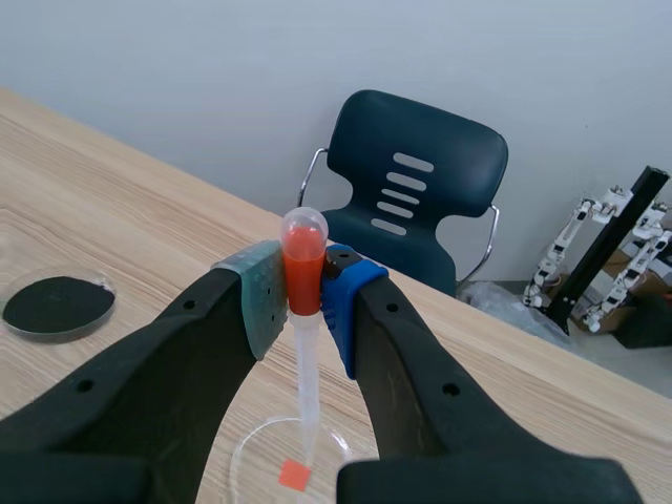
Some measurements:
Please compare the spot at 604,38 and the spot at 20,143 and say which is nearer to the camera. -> spot at 20,143
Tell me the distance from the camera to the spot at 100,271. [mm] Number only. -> 412
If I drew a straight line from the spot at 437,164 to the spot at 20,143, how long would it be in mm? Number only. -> 854
